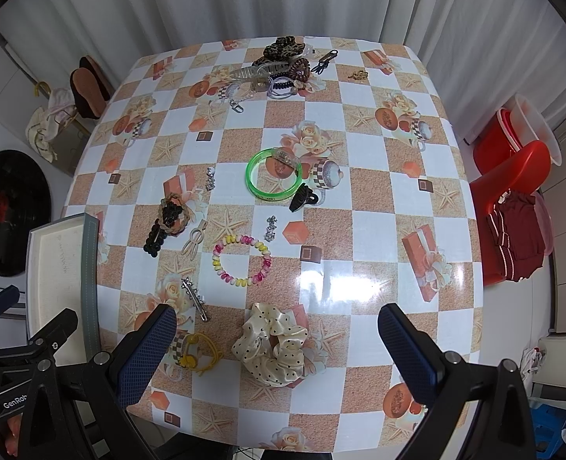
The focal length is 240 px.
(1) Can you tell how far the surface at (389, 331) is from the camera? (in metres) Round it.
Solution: 0.09m
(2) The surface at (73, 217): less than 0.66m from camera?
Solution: Yep
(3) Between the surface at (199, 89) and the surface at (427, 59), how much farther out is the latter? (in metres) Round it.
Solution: 0.19m
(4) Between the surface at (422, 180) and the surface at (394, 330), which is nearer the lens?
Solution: The surface at (394, 330)
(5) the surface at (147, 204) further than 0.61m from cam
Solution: Nope
